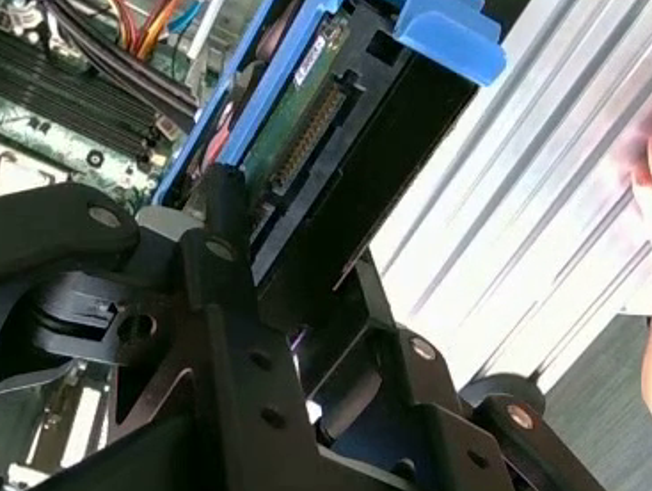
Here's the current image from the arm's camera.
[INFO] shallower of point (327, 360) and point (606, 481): point (327, 360)
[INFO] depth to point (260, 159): 15 cm
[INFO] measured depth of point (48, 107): 42 cm
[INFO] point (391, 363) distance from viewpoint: 12 cm
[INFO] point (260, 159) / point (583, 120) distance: 39 cm
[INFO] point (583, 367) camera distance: 170 cm
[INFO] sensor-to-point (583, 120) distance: 49 cm
